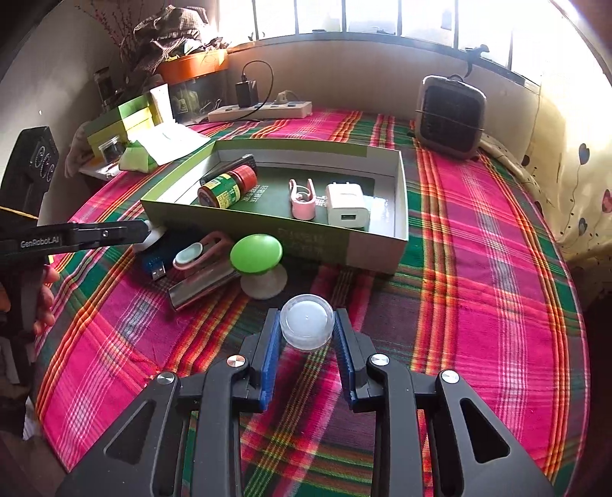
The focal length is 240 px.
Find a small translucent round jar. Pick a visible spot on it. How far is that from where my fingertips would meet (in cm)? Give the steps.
Where the fingertips would meet: at (306, 321), depth: about 12.9 cm
Small translucent round jar: at (307, 327), depth: about 11.1 cm
Forward = object depth - fingertip depth = 11.1 - 12.9 = -1.8 cm
Right of the fingertips: about 0.0 cm
Down from the fingertips: about -0.2 cm
Straight-line distance = sqrt(forward^2 + right^2 + down^2) = sqrt((-1.8)^2 + 0.0^2 + (-0.2)^2) = 1.8 cm
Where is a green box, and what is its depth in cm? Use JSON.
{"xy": [402, 180], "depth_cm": 19.0}
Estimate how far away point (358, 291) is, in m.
0.16
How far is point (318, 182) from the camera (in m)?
0.25
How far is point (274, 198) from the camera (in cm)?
23.1
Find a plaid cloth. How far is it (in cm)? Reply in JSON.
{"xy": [478, 275], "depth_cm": 15.8}
